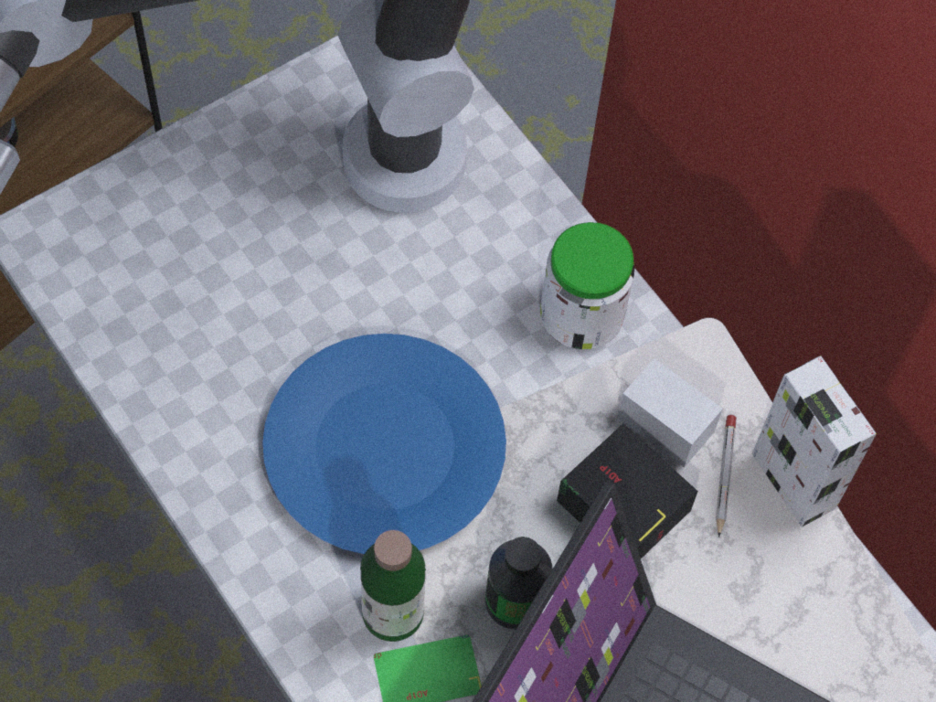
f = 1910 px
What's the length of the vector from pixel (579,263) to the pencil at (725,472) in m?
Answer:
0.2
How far back from the lens is the block at (669,412) in m?
Answer:
1.7
how far away is the bottle at (392,587) from the camera in this shot
(Unit: m)
Answer:
1.6
Find the depth of the plate at (384,441). (Unit: m)
Answer:
1.7
